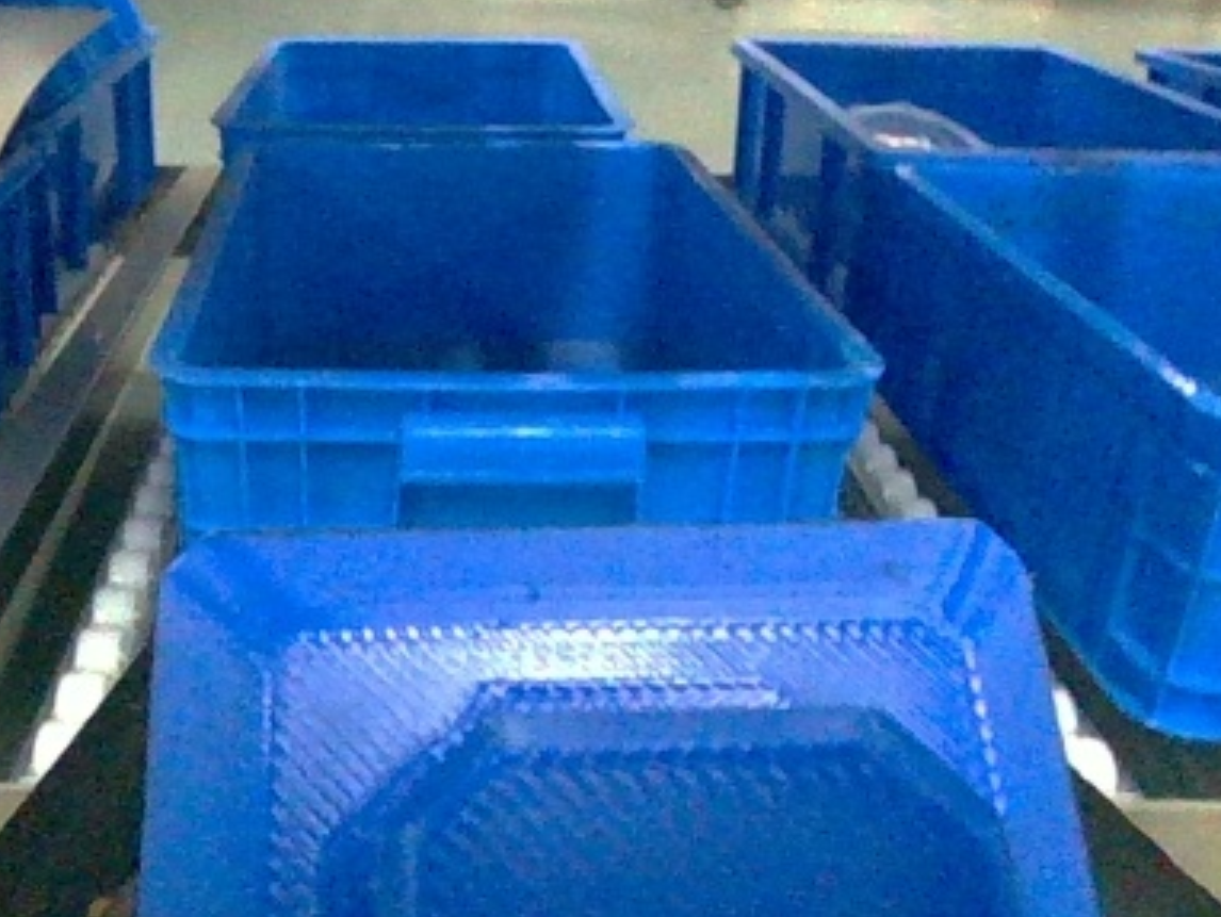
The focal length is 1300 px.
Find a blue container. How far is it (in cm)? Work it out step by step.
Location: (739, 774)
Edge pixels: (148, 798), (1069, 798)
Span in pixels = 1069 - 148 = 921 px
Physical span ≈ 4.5 cm
Distance from the camera = focal length * physical span / span in pixels = 1300 * 4.5 / 921 = 6.4 cm
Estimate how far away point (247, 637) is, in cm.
6.5
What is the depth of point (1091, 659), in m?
0.631
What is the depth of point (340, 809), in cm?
6.2
